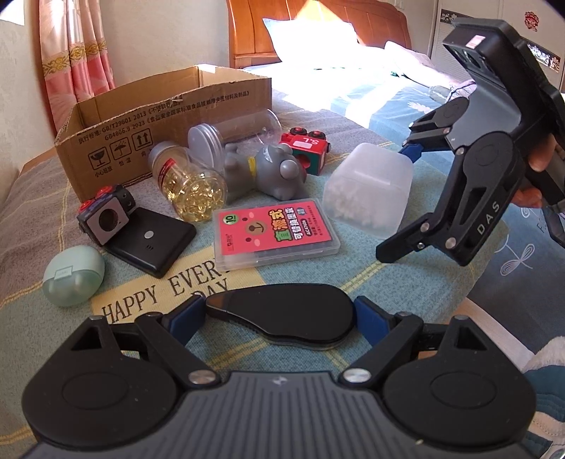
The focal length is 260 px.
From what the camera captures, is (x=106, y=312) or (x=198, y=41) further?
(x=198, y=41)

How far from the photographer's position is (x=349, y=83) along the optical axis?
1007 millimetres

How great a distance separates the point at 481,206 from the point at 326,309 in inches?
4.02

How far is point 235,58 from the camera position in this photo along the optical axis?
1151mm

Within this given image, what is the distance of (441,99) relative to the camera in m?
0.937

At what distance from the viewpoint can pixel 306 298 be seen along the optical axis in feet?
0.471

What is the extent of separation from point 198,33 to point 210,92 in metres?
1.354

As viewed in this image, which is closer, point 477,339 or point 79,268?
point 477,339

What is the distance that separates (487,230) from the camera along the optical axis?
0.109m

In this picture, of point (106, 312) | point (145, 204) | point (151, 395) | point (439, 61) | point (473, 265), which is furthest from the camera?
point (439, 61)

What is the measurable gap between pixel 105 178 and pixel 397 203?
0.272 meters

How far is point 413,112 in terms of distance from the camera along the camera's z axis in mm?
779

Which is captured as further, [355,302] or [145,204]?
[145,204]

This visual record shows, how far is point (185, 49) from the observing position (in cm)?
111.3

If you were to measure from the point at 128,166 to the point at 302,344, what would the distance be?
23.5 centimetres

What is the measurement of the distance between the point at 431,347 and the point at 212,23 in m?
1.660

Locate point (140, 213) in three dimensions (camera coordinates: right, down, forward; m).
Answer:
(-0.119, -0.021, 0.203)

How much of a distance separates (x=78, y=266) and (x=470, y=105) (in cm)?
32.0

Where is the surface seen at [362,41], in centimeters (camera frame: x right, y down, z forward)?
(59.6, -142.2, 144.8)

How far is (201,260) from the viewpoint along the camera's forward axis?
183 mm

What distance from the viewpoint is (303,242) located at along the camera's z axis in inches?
7.23

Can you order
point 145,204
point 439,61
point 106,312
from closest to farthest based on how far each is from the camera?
point 106,312 → point 145,204 → point 439,61

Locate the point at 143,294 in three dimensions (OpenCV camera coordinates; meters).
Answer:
(-0.093, 0.039, 0.161)
